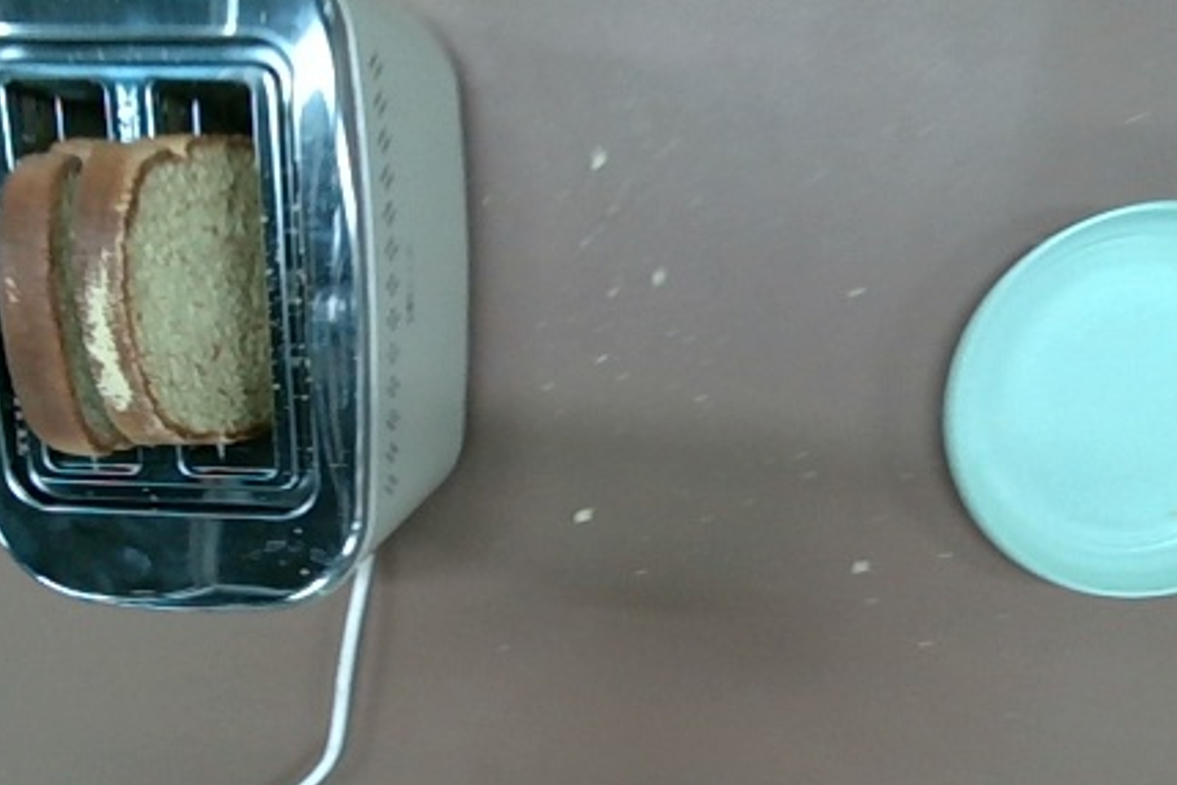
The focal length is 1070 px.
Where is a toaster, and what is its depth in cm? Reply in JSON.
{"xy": [122, 12], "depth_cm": 35.2}
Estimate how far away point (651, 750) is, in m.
0.611
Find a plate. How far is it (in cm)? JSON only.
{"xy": [1156, 382], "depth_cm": 53.8}
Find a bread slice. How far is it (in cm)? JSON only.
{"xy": [168, 209], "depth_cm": 34.6}
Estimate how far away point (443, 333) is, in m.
0.489
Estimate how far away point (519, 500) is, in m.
0.578
